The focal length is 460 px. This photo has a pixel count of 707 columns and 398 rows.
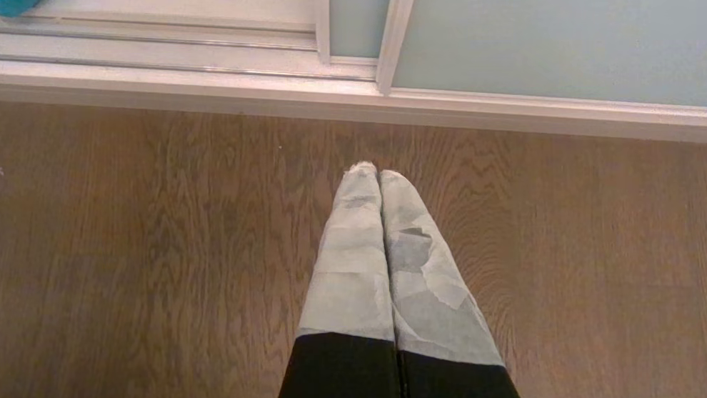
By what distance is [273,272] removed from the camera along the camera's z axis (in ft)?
2.132

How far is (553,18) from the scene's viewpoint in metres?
0.466

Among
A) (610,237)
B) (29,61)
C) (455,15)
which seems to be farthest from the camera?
(610,237)

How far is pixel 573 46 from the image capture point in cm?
51.5

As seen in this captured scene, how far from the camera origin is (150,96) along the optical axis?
65.8 cm

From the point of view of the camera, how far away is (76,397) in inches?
23.18

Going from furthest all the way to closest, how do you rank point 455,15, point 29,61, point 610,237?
point 610,237
point 29,61
point 455,15

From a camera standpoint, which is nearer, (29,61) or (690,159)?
(29,61)

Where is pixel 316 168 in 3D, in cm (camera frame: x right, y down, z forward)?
(-5.9, -4.6, 68.8)

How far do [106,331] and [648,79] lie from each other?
787mm

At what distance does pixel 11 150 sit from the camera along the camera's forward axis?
655 mm

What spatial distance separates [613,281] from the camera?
0.694 meters

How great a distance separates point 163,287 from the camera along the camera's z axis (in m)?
0.631

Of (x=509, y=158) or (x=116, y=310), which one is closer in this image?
(x=116, y=310)

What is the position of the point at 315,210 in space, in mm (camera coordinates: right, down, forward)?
(-58, 17, 673)

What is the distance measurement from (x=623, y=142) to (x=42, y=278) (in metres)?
0.902

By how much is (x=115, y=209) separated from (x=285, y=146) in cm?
26.6

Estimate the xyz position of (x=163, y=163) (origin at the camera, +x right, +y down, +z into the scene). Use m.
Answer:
(-0.286, -0.052, 0.670)

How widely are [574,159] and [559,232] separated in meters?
0.120

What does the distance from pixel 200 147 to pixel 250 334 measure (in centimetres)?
28.6

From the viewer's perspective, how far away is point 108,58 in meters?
0.623

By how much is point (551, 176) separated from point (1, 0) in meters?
0.807
